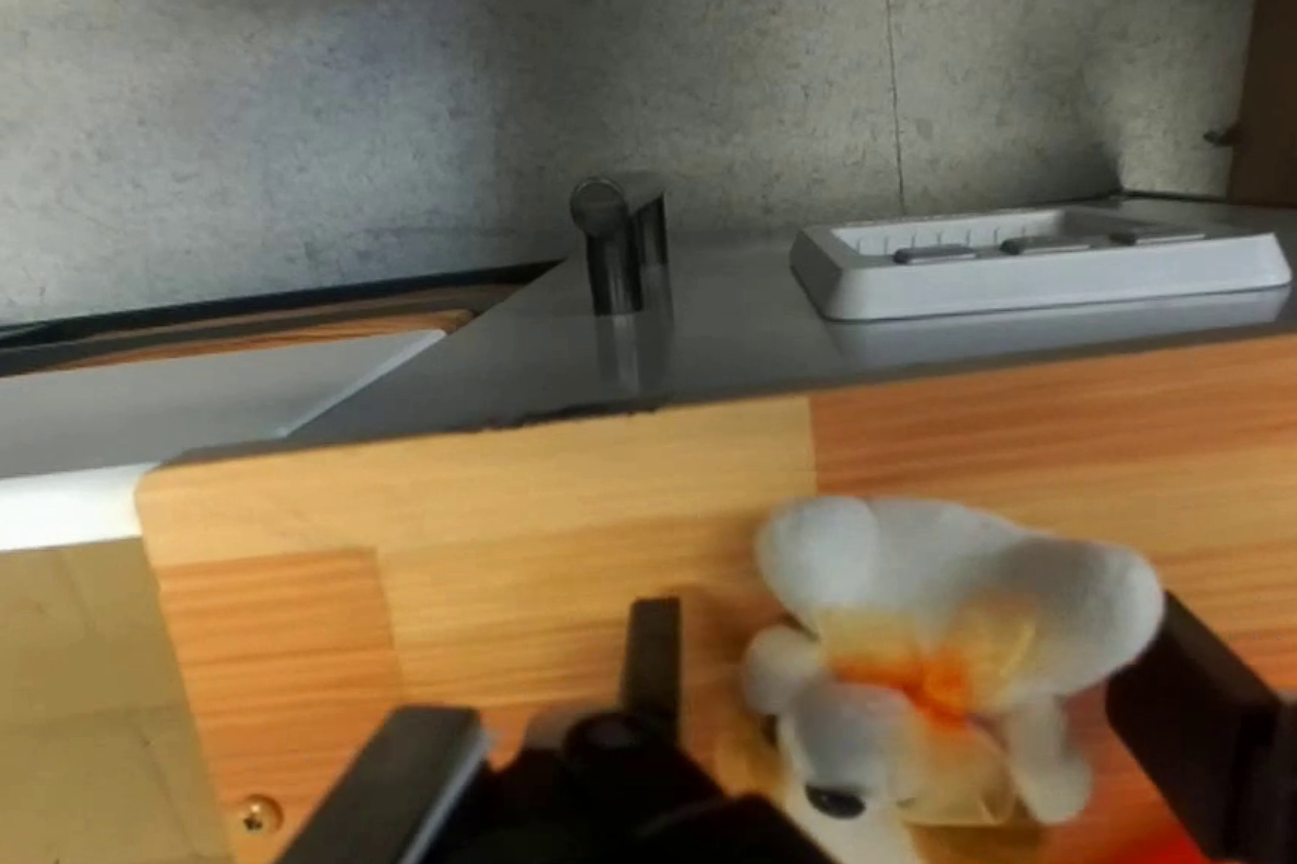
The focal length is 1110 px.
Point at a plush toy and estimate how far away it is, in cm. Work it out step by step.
Pixel: (948, 594)
Edges: (934, 825), (966, 507)
Span in the image = sqrt((966 - 934)**2 + (825 - 507)**2) = 320 px
Real span ~ 4.3 cm
Depth = focal length * real span / span in the image = 1110 * 4.3 / 320 = 14.9 cm
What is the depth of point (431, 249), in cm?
73.5
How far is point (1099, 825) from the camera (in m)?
0.19
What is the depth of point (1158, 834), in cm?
18.3
